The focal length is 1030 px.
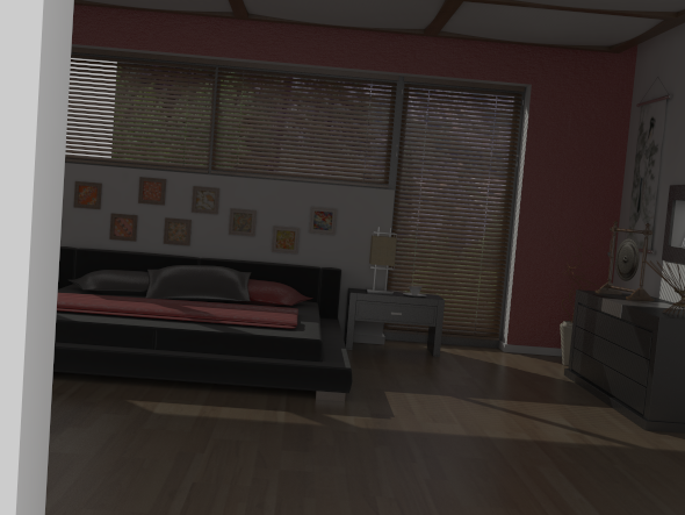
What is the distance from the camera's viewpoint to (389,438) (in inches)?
188

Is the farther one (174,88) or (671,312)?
(174,88)

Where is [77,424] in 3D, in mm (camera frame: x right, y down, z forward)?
(-1176, 742, 4546)

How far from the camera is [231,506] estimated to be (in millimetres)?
3533

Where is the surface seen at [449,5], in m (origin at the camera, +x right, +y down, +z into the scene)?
(0.68, -1.59, 6.55)

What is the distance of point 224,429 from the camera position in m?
4.68

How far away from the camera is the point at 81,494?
3.53 metres

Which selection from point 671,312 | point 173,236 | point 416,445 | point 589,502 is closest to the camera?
point 589,502

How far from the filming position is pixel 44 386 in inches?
70.7

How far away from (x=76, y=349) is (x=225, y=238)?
101 inches

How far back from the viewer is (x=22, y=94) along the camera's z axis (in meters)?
1.62

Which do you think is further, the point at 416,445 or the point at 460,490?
the point at 416,445

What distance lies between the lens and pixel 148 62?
26.6 ft

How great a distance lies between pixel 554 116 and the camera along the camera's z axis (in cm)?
807

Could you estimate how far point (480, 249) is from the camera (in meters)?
8.34

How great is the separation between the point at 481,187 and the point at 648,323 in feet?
9.57

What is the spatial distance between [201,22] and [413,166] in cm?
198

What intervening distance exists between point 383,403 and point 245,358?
79cm

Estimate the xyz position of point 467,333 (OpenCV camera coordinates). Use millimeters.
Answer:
(1011, 612, 8314)

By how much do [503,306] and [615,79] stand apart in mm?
1979

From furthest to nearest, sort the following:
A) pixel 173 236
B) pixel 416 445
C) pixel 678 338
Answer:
pixel 173 236 → pixel 678 338 → pixel 416 445

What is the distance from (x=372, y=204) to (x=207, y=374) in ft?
9.24

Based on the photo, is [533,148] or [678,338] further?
[533,148]
